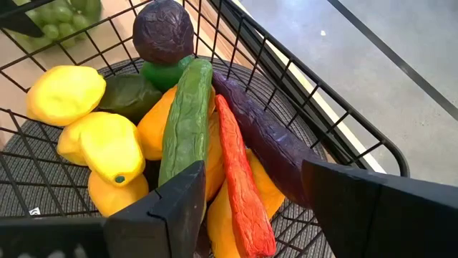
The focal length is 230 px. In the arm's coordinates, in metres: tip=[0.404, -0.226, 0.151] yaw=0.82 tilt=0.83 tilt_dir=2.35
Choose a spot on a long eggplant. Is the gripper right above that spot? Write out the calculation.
Long eggplant: at (280, 150)
Spot straight below the gripper: (243, 198)
Error right in the picture ≈ 0.033 m
Error up in the picture ≈ 0.041 m
Picture right, in the arm's axes = (cos(yaw), sin(yaw)) = (cos(0.82), sin(0.82)) = (0.682, 0.731)
Picture up, in the arm's axes = (-sin(yaw), cos(yaw)) = (-0.731, 0.682)
Move = error right · picture right + error up · picture up = 0.033 · (0.682, 0.731) + 0.041 · (-0.731, 0.682) = (-0.007, 0.052) m
Target = tip + move = (0.404, -0.226) + (-0.007, 0.052) = (0.397, -0.174) m
Distance to move = √((-0.007)² + 0.052²) = 0.052 m
Lined up (within 0.02 m)? 0.052 ≥ 0.02, so no
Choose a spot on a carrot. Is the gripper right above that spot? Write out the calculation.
Carrot: at (253, 233)
Spot straight below the gripper: (243, 198)
Error right in the picture ≈ 0.006 m
Error up in the picture ≈ -0.024 m
Picture right, in the arm's axes = (cos(yaw), sin(yaw)) = (cos(0.82), sin(0.82)) = (0.682, 0.731)
Picture up, in the arm's axes = (-sin(yaw), cos(yaw)) = (-0.731, 0.682)
Move = error right · picture right + error up · picture up = 0.006 · (0.682, 0.731) + (-0.024) · (-0.731, 0.682) = (0.022, -0.012) m
Target = tip + move = (0.404, -0.226) + (0.022, -0.012) = (0.426, -0.238) m
Distance to move = √(0.022² + (-0.012)²) = 0.025 m
Lined up (within 0.02 m)? 0.025 ≥ 0.02, so no
